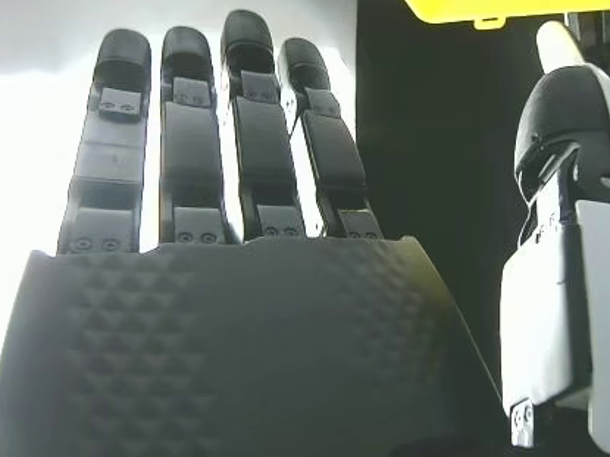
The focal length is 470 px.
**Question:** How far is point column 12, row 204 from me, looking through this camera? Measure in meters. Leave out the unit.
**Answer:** 0.385

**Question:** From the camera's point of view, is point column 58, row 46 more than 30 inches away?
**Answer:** No

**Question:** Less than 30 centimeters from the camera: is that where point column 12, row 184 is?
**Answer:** No

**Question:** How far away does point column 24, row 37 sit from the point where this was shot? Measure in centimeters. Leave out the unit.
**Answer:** 37.5

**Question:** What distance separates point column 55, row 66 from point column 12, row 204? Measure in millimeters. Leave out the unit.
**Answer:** 115

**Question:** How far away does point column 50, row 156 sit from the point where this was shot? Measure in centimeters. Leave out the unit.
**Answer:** 39.5

